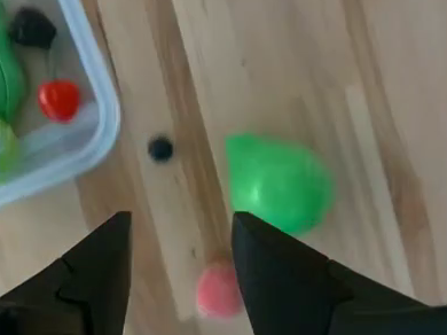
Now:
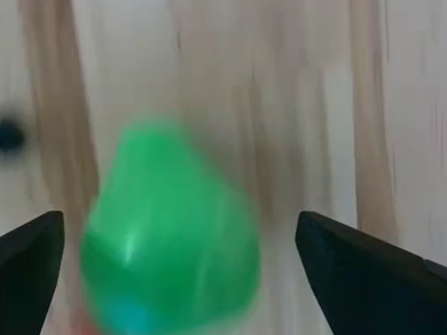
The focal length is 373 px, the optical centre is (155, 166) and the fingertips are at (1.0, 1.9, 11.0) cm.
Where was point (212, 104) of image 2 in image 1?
[276, 117]
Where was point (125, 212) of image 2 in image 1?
[247, 176]
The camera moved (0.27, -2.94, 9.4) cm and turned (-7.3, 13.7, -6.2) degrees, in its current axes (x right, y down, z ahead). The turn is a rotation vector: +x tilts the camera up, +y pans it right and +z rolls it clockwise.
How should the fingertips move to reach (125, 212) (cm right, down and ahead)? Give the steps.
Match in image 1: (247, 176)
Lens distortion: small
Corrected for the turn = (247, 176) rotated by (7.3, -13.7, 6.2) degrees = (157, 133)
Shift in y = 133 - 212 = -79 px
Pixels from centre = 133 - 166 = -33 px
Depth = (focal length × move down - pixels from centre × move ahead) / shift = (373 × (-2.94) - (-33) × 9.4) / (-79) = (-1096.62 - (-310.2)) / (-79) = -786.42 / (-79) = 10.0 cm
Right of the camera = (x - centre x) × depth / focal length = (125 - 155) × 10.0 / 373 = -0.8 cm
Down from the camera = (y - centre y) × depth / focal length = (212 - 166) × 10.0 / 373 = 1.2 cm
Offset = (right, down, depth) - fingertips = (-0.8, 1.2, 10.0) - (1.0, 1.9, 11.0) = (-1.8, -0.7, -1.0) cm
Would closing now pinch that exact spot? yes
